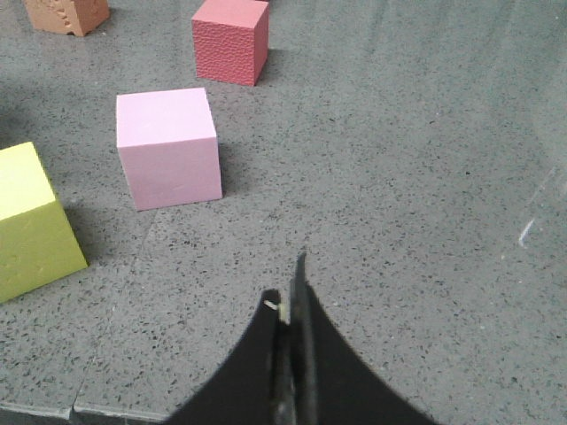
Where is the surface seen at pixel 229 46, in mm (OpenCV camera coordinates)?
(-49, -147, 413)

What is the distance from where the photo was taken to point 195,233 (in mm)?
305

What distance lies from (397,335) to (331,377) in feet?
0.66

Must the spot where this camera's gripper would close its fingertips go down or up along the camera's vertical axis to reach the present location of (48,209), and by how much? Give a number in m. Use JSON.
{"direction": "up", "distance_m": 0.028}

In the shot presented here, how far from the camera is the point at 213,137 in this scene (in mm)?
287

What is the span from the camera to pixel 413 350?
253 millimetres

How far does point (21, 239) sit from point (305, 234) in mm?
173

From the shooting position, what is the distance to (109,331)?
0.25 meters

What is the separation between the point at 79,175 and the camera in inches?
13.35

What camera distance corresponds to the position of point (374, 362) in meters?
0.25

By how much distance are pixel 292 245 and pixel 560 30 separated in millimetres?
514

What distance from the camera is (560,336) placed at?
264 mm

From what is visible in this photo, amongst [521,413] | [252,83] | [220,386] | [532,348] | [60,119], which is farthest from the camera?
[252,83]

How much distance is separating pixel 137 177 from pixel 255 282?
0.11 meters

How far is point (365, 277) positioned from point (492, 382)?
0.296 ft

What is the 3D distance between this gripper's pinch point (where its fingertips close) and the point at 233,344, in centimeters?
14.6

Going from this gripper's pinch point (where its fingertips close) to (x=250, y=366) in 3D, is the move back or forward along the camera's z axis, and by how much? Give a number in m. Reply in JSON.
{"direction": "back", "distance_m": 0.039}

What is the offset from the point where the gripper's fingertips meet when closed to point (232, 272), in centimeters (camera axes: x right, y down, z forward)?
(-3.4, 1.4, 16.7)

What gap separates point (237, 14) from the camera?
0.41 m

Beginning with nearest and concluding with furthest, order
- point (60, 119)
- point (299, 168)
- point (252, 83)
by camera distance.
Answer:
point (299, 168) → point (60, 119) → point (252, 83)

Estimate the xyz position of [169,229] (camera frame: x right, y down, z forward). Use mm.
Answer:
(-78, 19, 306)

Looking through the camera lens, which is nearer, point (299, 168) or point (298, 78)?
point (299, 168)

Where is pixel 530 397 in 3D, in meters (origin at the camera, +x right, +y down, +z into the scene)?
(0.135, 0.105, 0.237)

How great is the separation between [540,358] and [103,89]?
41.4cm

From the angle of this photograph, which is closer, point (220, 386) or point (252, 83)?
point (220, 386)

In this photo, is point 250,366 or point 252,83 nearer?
point 250,366

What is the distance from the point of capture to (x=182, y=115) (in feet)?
0.98
